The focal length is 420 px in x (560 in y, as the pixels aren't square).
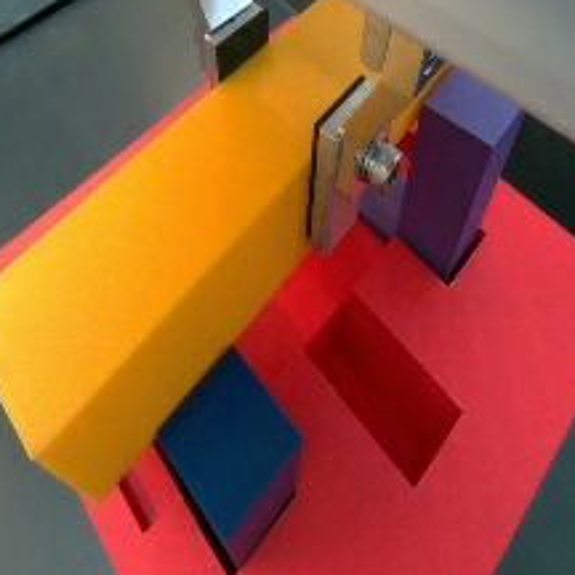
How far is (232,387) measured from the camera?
122 millimetres

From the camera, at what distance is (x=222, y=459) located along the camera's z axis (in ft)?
0.37

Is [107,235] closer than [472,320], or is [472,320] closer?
[107,235]

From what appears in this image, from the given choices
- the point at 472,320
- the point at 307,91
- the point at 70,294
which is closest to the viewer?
the point at 70,294

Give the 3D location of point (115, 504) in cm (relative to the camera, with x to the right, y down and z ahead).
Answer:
(-6.7, 6.3, 15.8)

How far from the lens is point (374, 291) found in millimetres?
199

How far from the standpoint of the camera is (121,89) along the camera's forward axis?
1.080 feet

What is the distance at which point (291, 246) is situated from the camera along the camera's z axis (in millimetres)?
131

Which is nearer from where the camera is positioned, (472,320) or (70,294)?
(70,294)

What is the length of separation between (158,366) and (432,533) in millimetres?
118

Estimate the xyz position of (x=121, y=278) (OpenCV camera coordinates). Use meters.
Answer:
(-0.039, -0.002, 0.094)

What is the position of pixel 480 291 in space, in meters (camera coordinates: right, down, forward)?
(0.091, 0.001, 0.201)

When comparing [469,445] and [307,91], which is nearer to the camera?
[307,91]

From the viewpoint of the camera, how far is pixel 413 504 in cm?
16.3

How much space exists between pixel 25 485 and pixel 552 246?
0.28 meters

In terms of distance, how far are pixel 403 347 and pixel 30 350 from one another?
0.492ft

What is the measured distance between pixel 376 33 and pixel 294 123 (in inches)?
1.19

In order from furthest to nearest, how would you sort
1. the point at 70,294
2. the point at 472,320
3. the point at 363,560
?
the point at 472,320 > the point at 363,560 > the point at 70,294

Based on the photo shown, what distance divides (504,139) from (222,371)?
0.12 m

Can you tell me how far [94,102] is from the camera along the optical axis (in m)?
0.32

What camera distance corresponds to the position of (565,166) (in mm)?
264

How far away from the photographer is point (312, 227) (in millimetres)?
128

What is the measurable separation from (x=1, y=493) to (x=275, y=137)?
20.6 centimetres
